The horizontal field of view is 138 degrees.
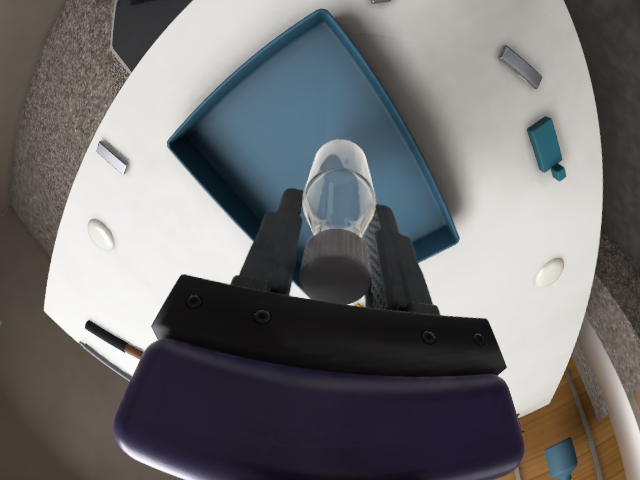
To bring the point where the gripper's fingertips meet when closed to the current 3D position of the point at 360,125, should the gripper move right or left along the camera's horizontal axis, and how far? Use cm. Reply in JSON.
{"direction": "right", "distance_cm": 2.4}

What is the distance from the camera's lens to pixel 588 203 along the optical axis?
211 mm

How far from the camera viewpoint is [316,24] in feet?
0.493

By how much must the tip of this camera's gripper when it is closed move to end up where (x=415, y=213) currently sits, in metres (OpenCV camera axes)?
(0.082, -0.012, 0.088)

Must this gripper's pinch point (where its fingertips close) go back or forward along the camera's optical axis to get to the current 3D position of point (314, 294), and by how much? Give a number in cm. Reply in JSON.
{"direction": "back", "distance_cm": 5.6}

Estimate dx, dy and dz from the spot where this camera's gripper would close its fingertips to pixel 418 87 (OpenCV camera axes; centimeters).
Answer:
(7.0, -10.9, 2.5)

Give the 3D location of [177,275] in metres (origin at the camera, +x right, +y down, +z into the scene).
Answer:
(-0.190, 0.047, 0.316)

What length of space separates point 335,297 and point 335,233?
24mm

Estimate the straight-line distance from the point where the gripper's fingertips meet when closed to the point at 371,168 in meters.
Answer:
0.089

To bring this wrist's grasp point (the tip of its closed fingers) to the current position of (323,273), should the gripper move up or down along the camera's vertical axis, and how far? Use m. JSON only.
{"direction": "down", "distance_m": 0.024}

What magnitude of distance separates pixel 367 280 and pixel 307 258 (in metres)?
0.022

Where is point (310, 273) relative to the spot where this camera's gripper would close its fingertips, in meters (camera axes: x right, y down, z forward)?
(-0.012, 0.025, -0.062)

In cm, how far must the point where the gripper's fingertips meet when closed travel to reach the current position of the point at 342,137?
8.8

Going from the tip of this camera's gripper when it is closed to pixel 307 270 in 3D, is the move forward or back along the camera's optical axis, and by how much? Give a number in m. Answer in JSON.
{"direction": "back", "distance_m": 0.063}

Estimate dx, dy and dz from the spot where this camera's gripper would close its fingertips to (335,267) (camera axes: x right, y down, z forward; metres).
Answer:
(-0.003, 0.022, -0.064)

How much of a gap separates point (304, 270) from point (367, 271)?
21 millimetres

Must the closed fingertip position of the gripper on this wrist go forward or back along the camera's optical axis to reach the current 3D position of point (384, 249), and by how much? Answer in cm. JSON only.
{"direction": "back", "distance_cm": 4.2}

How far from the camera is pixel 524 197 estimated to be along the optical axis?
0.221 metres

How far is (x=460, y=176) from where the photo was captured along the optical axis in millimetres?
218

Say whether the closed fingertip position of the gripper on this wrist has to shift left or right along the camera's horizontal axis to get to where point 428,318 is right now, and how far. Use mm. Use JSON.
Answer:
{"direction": "right", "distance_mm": 22}
